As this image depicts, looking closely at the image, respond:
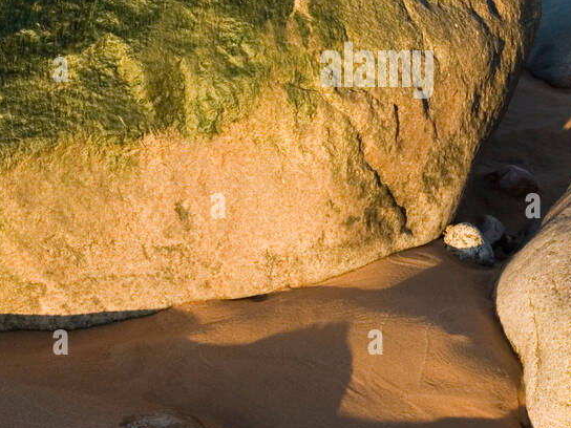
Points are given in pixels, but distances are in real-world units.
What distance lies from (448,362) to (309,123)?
3.55 ft

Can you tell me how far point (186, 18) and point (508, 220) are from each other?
2.03 metres

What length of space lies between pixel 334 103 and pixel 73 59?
3.40 feet

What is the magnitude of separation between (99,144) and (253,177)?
60 cm

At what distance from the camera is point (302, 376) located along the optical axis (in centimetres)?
375

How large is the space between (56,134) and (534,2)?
269cm

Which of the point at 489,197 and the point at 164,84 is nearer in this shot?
the point at 164,84

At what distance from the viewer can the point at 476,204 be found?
506 cm

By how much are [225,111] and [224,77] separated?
0.14 metres

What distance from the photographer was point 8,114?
150 inches

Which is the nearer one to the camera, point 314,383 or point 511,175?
point 314,383

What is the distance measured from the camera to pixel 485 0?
4.59m

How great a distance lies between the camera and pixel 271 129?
3.89 metres

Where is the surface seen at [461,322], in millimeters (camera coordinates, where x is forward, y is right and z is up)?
(4004, 717, -441)

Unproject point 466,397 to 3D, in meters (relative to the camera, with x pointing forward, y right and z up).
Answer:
(3.65, 0.67, -0.67)

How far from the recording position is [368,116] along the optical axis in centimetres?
403

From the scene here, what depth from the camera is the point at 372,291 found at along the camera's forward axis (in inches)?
163

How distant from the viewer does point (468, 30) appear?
4408 millimetres

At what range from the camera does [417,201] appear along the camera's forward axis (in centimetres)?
436

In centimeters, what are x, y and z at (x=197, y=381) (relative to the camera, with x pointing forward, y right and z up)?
(372, -31, -61)
